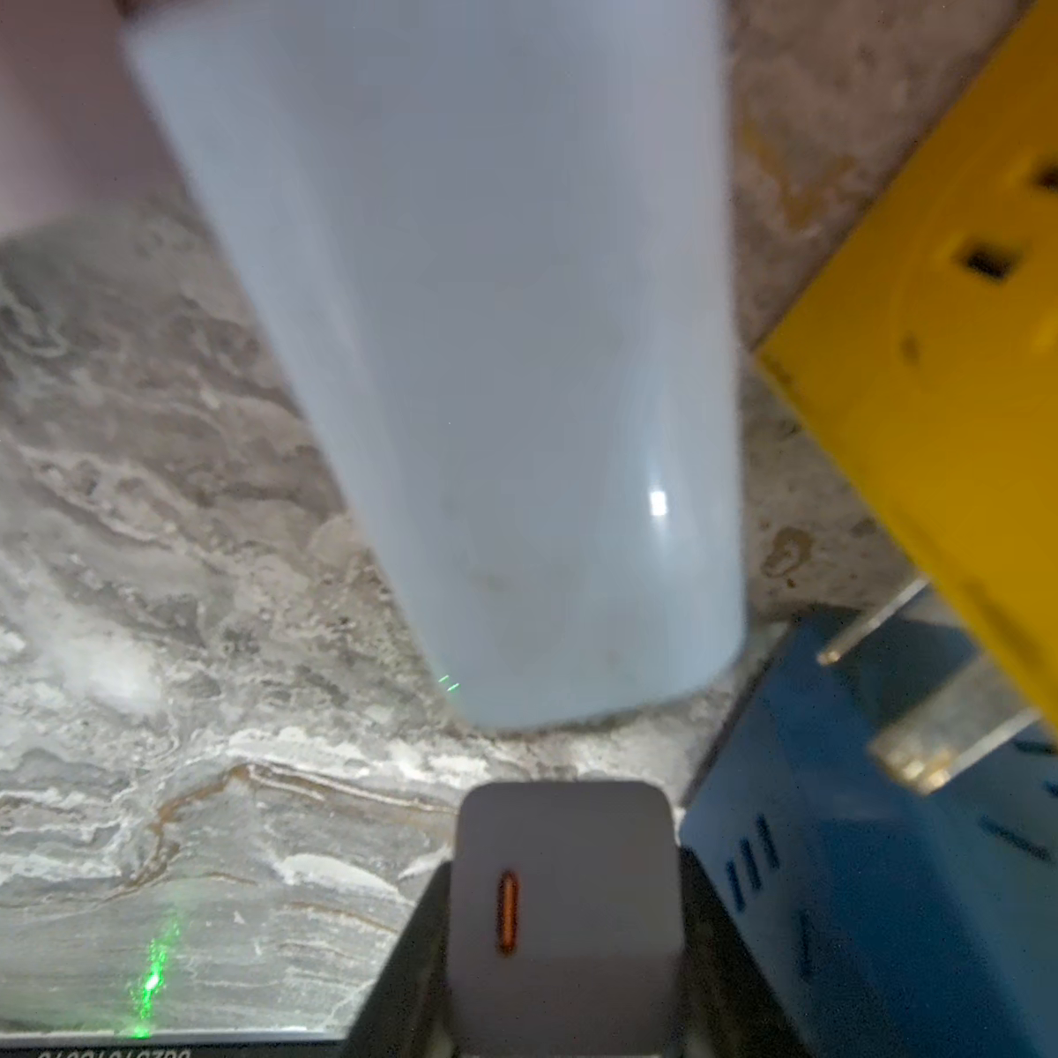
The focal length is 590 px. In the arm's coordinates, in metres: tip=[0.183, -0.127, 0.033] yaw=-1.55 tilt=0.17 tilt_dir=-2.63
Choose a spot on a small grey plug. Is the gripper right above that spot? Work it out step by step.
Small grey plug: pixel (561, 881)
Where the gripper would land: (554, 746)
Error right in the picture ≈ -0.001 m
Error up in the picture ≈ 0.026 m (measured in the arm's xy plane; from this camera angle, the point appears below the landing spot)
Picture right, in the arm's axes = (cos(yaw), sin(yaw)) = (cos(-1.55), sin(-1.55)) = (0.021, -1.000)
Picture up, in the arm's axes = (-sin(yaw), cos(yaw)) = (1.000, 0.021)
Move = error right * picture right + error up * picture up = -0.001 * (0.021, -1.000) + 0.026 * (1.000, 0.021) = (0.026, 0.002) m
New position = tip + move = (0.183, -0.127) + (0.026, 0.002) = (0.209, -0.125) m
Length of the move = sqrt(0.026^2 + 0.002^2) = 0.026 m
Lined up (within 0.02 m)? 0.026 >= 0.02, so no
